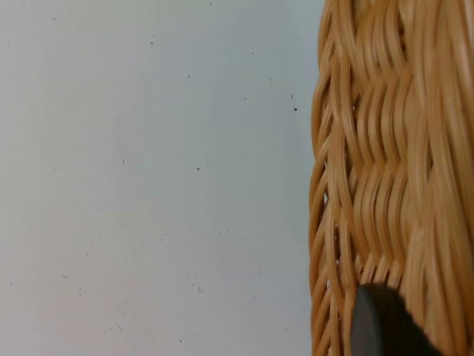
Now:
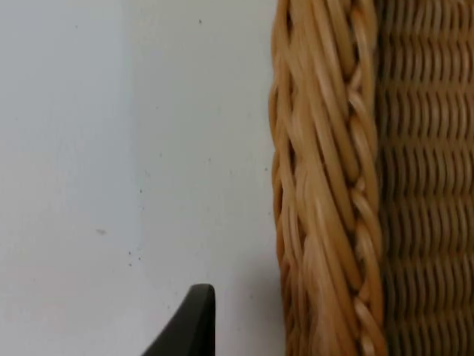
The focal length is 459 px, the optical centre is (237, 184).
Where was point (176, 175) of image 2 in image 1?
[110, 248]
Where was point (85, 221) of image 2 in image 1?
[58, 273]
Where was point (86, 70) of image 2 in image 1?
[62, 194]
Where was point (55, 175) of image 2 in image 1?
[43, 249]
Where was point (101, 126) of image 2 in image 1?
[69, 223]
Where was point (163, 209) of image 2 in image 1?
[101, 266]
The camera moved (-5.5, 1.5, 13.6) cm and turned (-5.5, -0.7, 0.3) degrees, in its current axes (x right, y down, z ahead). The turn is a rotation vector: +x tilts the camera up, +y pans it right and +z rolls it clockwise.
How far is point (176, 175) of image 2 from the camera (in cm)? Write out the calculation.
Same point in image 1: (110, 248)
Lens distortion: small
Corrected for the turn = (110, 248) rotated by (5.5, 0.7, -0.3) degrees = (117, 204)
Shift in x = 117 - 176 = -59 px
Pixels from centre = 117 - 237 = -120 px
Depth = (focal length * move right - pixels from centre * move ahead) / shift = (459 * (-5.5) - (-120) * 13.6) / (-59) = (-2524.5 - (-1632)) / (-59) = -892.5 / (-59) = 15.1 cm
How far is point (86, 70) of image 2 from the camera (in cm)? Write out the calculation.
Same point in image 1: (62, 194)
Lens distortion: small
Corrected for the turn = (62, 194) rotated by (5.5, 0.7, -0.3) degrees = (68, 151)
Shift in y = 151 - 70 = 81 px
Pixels from centre = 151 - 184 = -33 px
Depth = (focal length * move down - pixels from centre * move ahead) / shift = (459 * 1.5 - (-33) * 13.6) / 81 = (688.5 - (-448.8)) / 81 = 1137.3 / 81 = 14.0 cm
